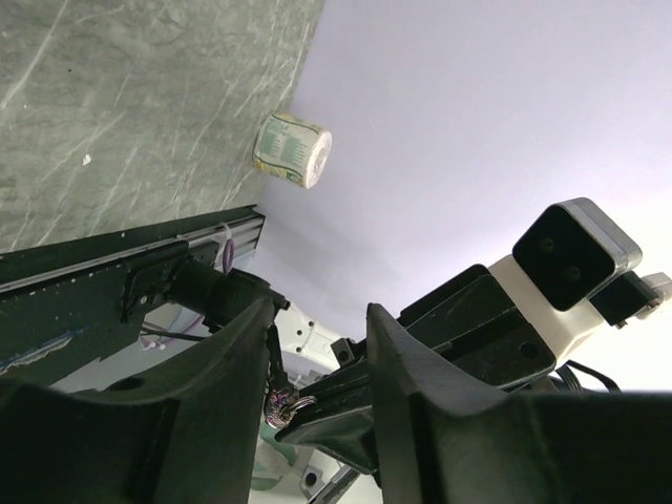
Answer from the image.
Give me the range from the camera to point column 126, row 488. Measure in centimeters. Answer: 5.0cm
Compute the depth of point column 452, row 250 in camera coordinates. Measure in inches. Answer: 29.3in
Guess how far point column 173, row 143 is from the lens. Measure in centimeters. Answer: 43.8cm
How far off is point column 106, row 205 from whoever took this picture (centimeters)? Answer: 37.8cm
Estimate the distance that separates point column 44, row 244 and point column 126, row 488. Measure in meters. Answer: 0.348m
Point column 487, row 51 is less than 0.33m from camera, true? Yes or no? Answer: no
